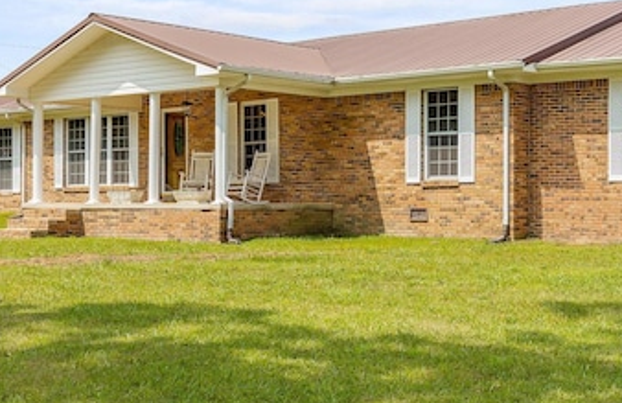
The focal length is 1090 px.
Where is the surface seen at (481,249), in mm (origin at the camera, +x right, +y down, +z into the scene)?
(2552, 720, 16286)

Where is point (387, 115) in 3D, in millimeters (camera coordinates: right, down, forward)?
(1402, -1589, 19974)

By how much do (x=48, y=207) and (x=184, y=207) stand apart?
3549 mm

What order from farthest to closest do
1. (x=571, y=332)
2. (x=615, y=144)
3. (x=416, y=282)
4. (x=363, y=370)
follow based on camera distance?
(x=615, y=144), (x=416, y=282), (x=571, y=332), (x=363, y=370)

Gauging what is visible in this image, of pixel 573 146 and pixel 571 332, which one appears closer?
pixel 571 332

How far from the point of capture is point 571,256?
1472cm

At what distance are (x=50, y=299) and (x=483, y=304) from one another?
4022mm

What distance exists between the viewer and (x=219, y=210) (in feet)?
62.1

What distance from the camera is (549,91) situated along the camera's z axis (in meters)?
18.1

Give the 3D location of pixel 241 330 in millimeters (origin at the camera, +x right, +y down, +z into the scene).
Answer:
(-519, 975, 8417)

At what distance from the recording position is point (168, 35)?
21091mm

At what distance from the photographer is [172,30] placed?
72.4 feet

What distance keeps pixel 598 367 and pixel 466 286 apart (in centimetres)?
420

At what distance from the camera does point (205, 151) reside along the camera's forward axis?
23.0 meters

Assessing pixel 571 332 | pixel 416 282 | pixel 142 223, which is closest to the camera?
pixel 571 332

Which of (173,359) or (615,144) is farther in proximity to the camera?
(615,144)

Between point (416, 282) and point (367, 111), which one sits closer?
point (416, 282)

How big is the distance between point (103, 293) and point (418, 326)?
3.73 m

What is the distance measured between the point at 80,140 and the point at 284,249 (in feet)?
37.6

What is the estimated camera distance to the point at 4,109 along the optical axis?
29135 mm

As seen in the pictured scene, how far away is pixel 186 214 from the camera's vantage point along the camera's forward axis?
766 inches

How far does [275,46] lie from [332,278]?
495 inches

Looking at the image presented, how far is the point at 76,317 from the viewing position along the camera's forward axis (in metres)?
9.26
